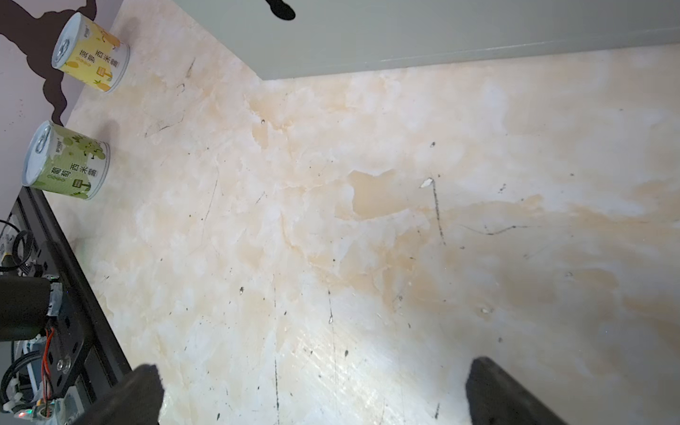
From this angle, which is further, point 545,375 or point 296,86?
point 296,86

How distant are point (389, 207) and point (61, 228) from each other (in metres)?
0.458

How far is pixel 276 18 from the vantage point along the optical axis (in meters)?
0.179

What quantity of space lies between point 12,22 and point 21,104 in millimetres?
117

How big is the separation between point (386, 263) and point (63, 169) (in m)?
0.379

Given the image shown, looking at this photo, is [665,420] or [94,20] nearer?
[665,420]

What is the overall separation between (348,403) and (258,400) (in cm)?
6.4

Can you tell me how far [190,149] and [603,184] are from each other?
300mm

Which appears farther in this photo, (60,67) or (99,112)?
(99,112)

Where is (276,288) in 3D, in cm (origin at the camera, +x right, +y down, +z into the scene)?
(-4.4, 4.7, 21.3)

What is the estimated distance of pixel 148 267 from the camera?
0.287m

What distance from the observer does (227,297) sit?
233 mm

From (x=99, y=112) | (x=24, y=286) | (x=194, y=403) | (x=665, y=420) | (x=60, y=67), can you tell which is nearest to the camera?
(x=665, y=420)

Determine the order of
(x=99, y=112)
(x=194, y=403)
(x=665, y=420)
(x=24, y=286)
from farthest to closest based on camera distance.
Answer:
(x=99, y=112) → (x=24, y=286) → (x=194, y=403) → (x=665, y=420)

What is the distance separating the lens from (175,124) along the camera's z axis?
31.6 cm

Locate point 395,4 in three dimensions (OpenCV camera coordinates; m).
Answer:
(0.026, -0.094, 0.151)

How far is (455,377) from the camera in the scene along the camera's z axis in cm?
15.6

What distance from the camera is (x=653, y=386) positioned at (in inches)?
5.02

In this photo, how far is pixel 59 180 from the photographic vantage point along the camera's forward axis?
1.105 ft

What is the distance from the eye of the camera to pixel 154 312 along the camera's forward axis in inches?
10.58

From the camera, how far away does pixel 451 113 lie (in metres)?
0.181

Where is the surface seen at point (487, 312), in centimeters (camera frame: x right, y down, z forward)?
(6.7, 4.3, 15.5)

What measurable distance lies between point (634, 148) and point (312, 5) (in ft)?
0.520
